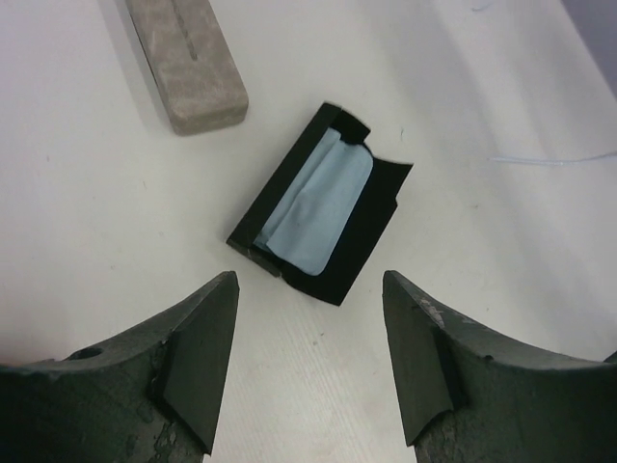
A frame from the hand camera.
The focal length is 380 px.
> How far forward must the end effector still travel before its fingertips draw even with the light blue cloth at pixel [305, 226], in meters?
Around 0.13 meters forward.
